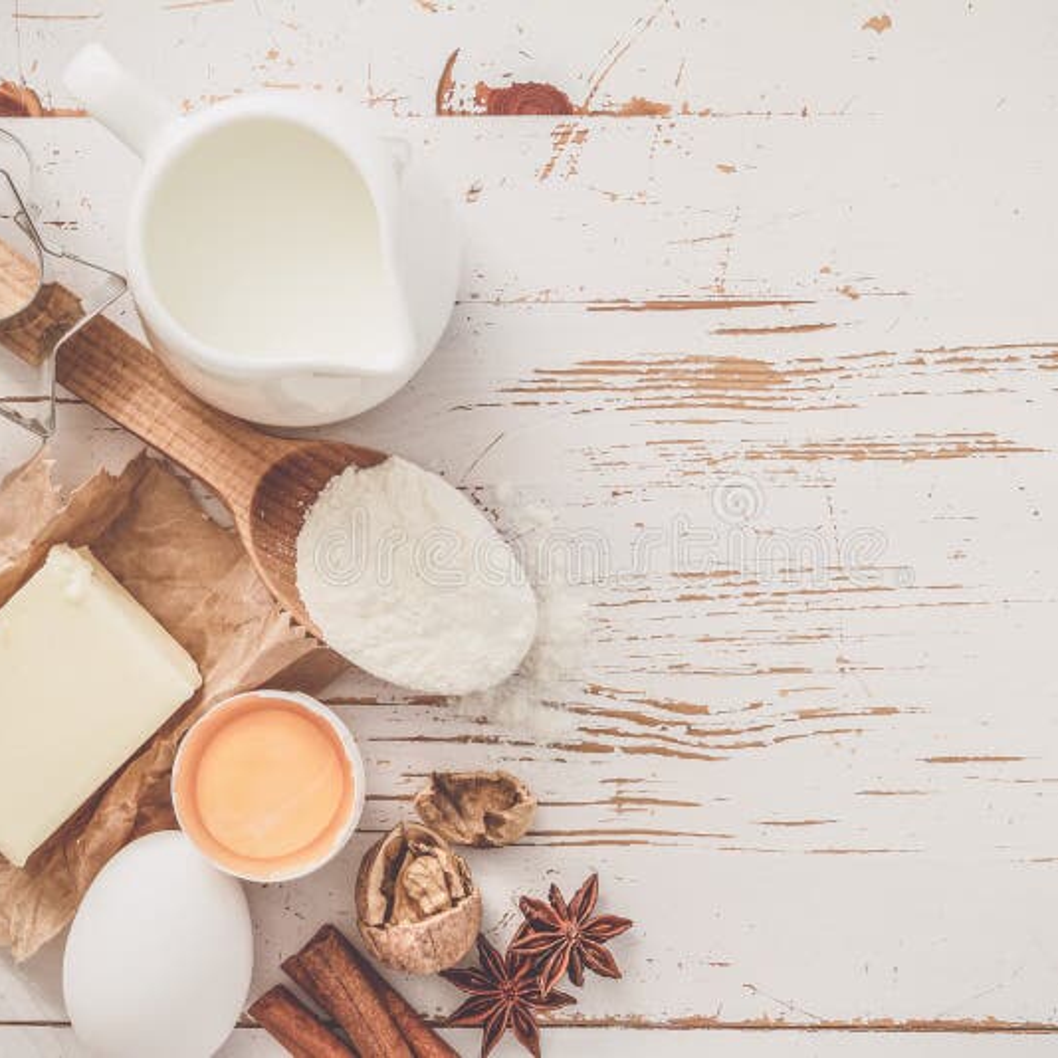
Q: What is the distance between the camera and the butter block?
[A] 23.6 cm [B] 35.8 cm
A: B
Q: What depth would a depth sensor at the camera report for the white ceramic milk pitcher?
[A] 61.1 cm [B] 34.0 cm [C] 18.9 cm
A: B
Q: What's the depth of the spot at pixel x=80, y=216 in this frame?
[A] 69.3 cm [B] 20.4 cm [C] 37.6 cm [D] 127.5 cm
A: C
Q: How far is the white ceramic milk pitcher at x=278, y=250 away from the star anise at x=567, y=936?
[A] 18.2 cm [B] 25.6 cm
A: A
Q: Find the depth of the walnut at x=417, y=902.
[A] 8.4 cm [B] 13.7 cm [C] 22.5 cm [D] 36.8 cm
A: D
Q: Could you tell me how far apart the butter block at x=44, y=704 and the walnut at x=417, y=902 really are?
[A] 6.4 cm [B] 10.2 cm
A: B
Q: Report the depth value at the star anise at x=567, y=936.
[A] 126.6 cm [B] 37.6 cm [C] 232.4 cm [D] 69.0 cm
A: B
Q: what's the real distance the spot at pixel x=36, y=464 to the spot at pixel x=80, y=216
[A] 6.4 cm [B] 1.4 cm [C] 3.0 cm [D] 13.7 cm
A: A
